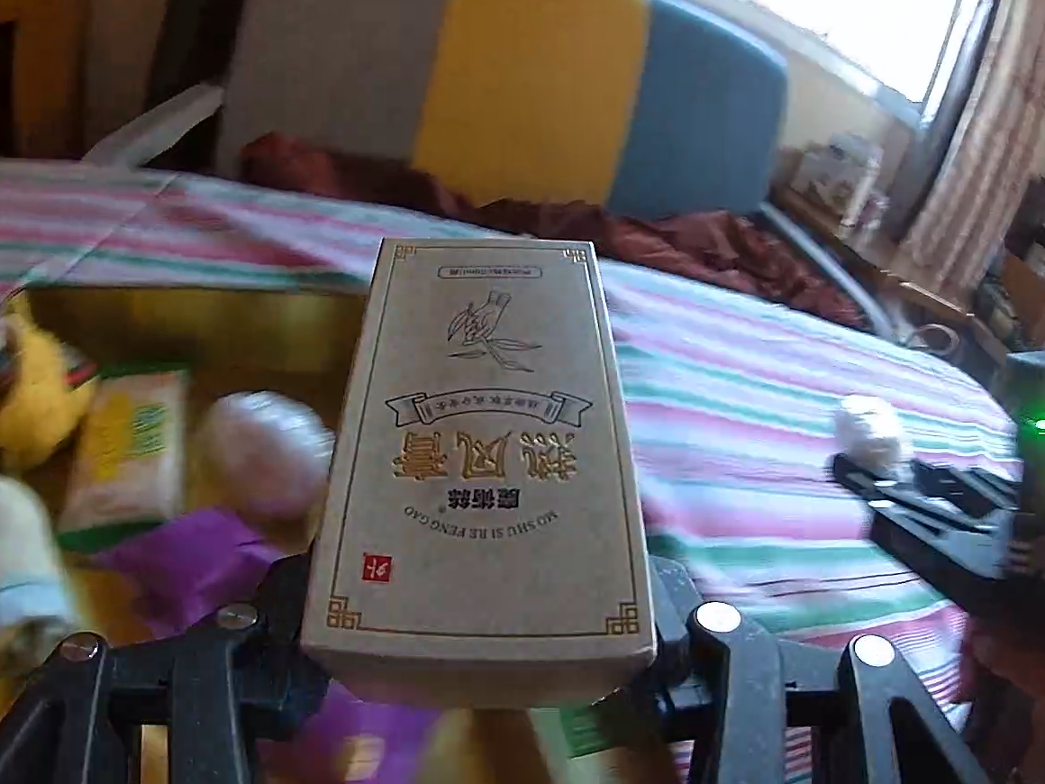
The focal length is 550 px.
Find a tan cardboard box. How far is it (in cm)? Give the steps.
Position in the image: (484, 481)
Opposite edges: (331, 469), (634, 478)
Apparent span = sqrt((634 - 331)**2 + (478 - 469)**2) = 303 px
Actual span ~ 4.8 cm
Depth = focal length * actual span / apparent span = 550 * 4.8 / 303 = 8.7 cm
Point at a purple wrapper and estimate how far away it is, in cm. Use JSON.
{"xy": [191, 558], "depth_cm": 15.8}
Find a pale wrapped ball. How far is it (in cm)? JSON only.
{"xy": [258, 459], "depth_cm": 20.9}
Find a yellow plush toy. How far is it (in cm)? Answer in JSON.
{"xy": [24, 387], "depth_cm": 16.9}
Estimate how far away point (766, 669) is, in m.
0.061
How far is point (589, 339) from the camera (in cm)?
10.4
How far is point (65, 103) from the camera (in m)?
0.909
